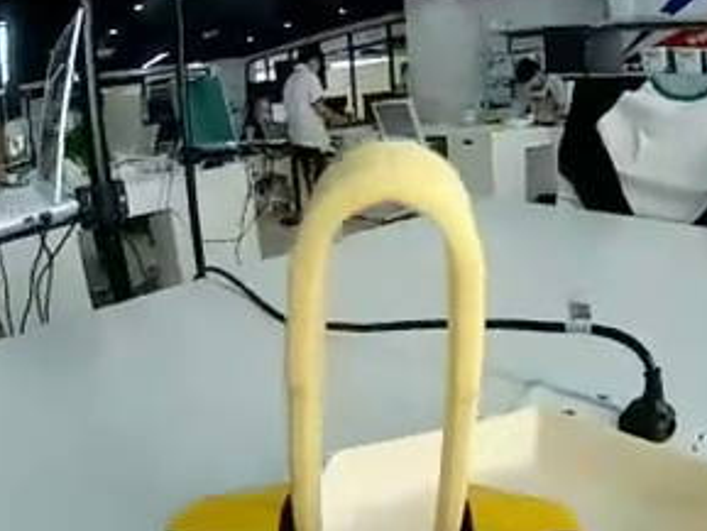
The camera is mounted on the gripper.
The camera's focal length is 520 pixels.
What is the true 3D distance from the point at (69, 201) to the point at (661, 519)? 0.654 m
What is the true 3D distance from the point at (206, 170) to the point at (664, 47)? 4.201 m
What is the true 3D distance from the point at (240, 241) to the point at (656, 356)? 1.760 m
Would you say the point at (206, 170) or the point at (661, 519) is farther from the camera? the point at (206, 170)
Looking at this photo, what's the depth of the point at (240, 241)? 1.965 m
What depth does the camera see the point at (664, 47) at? 3.768 m
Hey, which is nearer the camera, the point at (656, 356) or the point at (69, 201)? the point at (656, 356)
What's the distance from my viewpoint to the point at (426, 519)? 0.224 m
